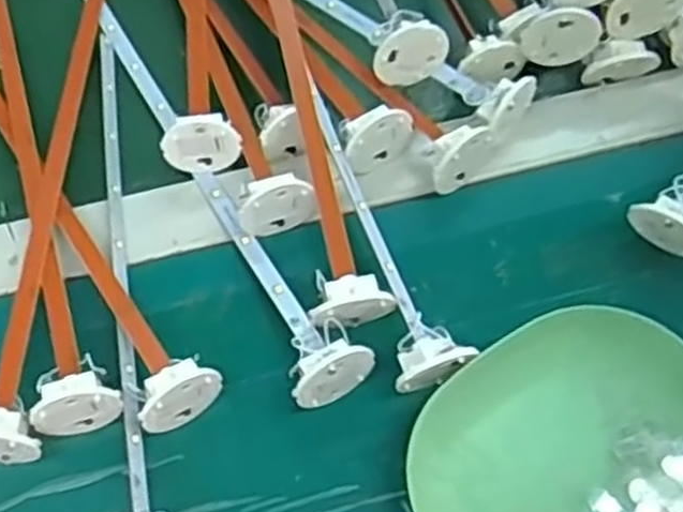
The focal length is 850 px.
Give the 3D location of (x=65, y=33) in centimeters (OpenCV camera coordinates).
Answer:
(-16.0, -12.9, 48.6)

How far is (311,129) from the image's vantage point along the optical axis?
0.419m

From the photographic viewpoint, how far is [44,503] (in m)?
0.370

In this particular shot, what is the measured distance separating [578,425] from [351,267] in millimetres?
125

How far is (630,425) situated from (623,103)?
0.604 ft

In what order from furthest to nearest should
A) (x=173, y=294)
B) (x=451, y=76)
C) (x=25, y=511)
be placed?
(x=451, y=76), (x=173, y=294), (x=25, y=511)

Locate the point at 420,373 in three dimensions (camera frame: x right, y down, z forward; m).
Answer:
(0.034, 0.051, 0.370)

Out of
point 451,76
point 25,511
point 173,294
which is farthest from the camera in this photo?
point 451,76

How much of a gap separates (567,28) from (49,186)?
10.81 inches

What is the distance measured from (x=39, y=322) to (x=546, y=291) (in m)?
0.245

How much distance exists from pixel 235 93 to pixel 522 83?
0.147 metres

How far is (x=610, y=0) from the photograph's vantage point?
45.0cm

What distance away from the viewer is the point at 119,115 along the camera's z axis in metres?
0.459

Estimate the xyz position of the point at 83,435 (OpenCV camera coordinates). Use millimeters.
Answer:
(-118, 82, 381)

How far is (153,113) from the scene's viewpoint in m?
0.462

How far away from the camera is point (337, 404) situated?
15.49 inches

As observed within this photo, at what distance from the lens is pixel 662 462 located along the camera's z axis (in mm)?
384

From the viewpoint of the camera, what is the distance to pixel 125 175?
1.442ft

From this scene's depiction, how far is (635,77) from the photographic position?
47.9 centimetres

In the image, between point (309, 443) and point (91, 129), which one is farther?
point (91, 129)

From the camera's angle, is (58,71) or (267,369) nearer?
(267,369)

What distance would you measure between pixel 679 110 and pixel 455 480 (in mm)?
252

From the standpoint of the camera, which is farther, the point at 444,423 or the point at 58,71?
the point at 58,71
